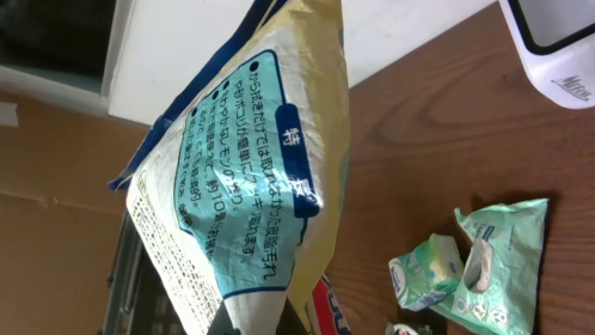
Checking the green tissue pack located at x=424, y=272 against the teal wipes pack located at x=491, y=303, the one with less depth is the teal wipes pack.
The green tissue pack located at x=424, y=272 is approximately 72mm in width.
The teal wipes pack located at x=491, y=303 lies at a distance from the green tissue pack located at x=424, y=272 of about 69mm.
